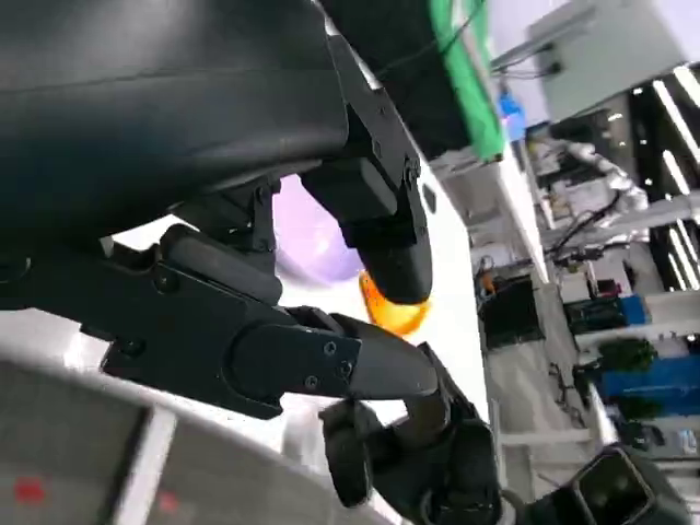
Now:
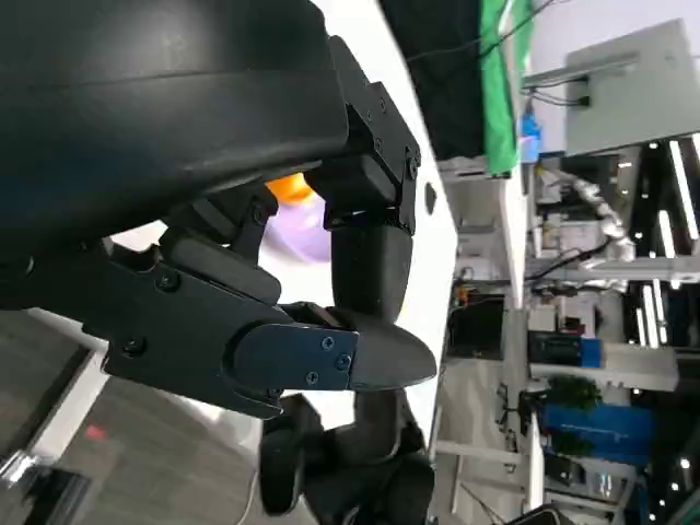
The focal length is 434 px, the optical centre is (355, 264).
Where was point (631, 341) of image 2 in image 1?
[672, 289]
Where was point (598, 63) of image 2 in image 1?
[559, 29]
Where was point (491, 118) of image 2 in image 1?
[469, 108]
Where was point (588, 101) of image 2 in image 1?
[559, 66]
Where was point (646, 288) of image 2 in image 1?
[671, 231]
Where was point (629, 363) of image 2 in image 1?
[676, 311]
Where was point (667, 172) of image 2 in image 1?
[659, 113]
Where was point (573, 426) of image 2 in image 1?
[635, 388]
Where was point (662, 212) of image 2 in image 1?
[665, 153]
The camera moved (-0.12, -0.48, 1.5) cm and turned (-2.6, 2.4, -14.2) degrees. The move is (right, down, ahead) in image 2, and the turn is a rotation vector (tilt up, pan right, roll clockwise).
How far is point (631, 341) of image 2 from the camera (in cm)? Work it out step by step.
Match in image 1: (672, 289)
Lens distortion: small
Corrected for the turn = (672, 289) rotated by (2.6, -2.4, 14.2) degrees = (631, 341)
Parallax in x = 631 − 631 = 0 px, too small to triangulate
Depth ≈ 409.1 cm
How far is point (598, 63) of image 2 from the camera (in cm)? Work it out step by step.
Match in image 1: (559, 29)
Lens distortion: small
Corrected for the turn = (559, 29) rotated by (2.6, -2.4, 14.2) degrees = (595, 64)
Parallax in x = 595 − 598 = -3 px, too small to triangulate
Depth ≈ 136.7 cm
